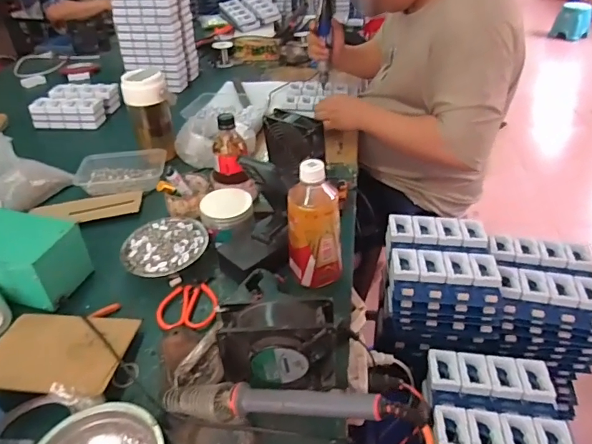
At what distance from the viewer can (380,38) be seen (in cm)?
130.9

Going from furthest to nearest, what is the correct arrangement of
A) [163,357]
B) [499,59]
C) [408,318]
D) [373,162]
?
[373,162], [499,59], [408,318], [163,357]

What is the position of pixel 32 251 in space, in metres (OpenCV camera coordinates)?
(-0.355, 0.039, 0.599)

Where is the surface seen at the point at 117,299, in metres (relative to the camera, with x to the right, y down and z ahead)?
(-0.266, 0.115, 0.669)

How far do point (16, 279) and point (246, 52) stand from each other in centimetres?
118.8

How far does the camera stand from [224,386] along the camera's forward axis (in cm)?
41.2

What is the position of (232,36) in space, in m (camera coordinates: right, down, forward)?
(-0.228, -0.667, 1.555)

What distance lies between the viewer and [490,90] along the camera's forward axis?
0.833 m

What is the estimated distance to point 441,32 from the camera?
2.727ft

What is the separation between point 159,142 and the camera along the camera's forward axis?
3.129 feet

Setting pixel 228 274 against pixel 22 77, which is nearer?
pixel 228 274

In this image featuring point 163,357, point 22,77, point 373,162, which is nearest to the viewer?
point 163,357

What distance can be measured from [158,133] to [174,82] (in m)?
0.445

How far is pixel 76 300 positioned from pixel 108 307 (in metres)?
0.069

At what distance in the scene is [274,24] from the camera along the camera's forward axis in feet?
5.426

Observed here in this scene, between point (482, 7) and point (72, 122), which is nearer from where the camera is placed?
point (482, 7)

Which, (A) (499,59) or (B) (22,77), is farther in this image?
(B) (22,77)

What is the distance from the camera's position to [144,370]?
22.10 inches

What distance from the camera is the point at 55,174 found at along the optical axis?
35.24 inches

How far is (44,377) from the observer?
50.2 cm

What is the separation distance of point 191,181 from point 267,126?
18.2cm

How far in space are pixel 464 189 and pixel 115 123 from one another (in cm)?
93.8

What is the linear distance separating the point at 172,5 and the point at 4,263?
2.926ft
